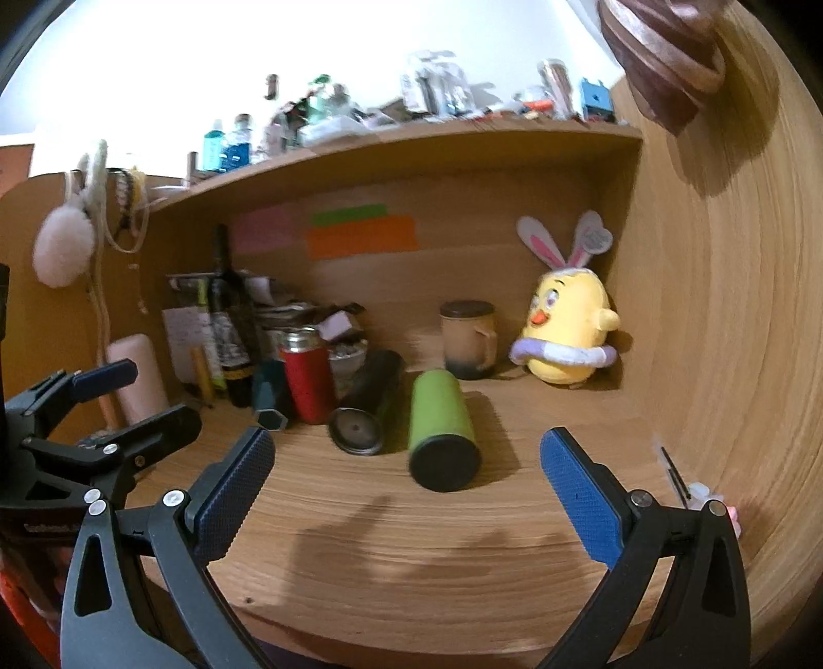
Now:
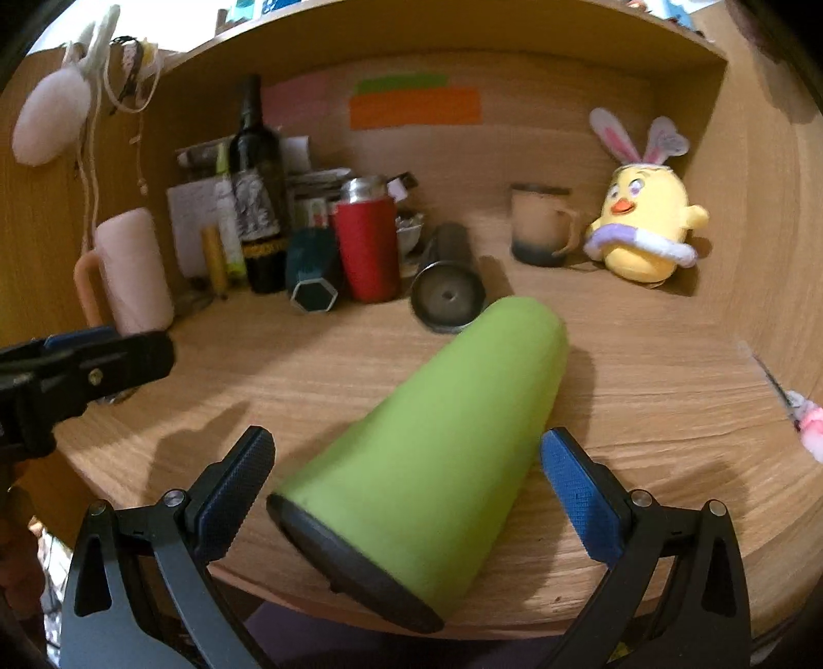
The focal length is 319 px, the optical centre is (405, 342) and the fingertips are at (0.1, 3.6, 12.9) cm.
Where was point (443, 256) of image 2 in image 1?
[354, 398]
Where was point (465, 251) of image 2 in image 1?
[380, 388]
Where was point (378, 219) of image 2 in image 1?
[313, 363]
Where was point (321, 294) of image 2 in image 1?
[274, 419]
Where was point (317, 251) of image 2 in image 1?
[273, 382]
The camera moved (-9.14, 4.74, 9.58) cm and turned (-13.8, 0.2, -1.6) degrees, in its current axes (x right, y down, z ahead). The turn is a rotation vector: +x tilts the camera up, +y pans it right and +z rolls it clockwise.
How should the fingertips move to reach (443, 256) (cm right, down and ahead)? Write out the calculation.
Match in image 1: (354, 398)
Lens distortion: small
With the camera's turn undone = (354, 398) rotated by (13.8, -0.2, 1.6) degrees = (353, 319)
Parallax in x = 353 - 443 = -90 px
Pixels from centre = 353 - 405 = -52 px
Depth = (focal length × move right - pixels from centre × move ahead) / parallax = (319 × (-9.14) - (-52) × 9.58) / (-90) = (-2915.66 - (-498.16)) / (-90) = -2417.5 / (-90) = 26.9 cm
Right of the camera ≈ 3.3 cm
Down from the camera ≈ -7.5 cm
From the fingertips = (right, down, depth) - fingertips = (3.3, -7.5, 26.9) - (0.1, 3.6, 12.9) = (3.2, -11.1, 14.0) cm
Between the fingers? no
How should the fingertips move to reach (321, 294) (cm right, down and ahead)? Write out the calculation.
Match in image 1: (274, 419)
Lens distortion: too large to triangulate
Depth by eye ≈ 30.3 cm
Right of the camera ≈ -8.3 cm
Down from the camera ≈ -4.8 cm
From the fingertips = (right, down, depth) - fingertips = (-8.3, -4.8, 30.3) - (0.1, 3.6, 12.9) = (-8.4, -8.4, 17.4) cm
Between the fingers? no
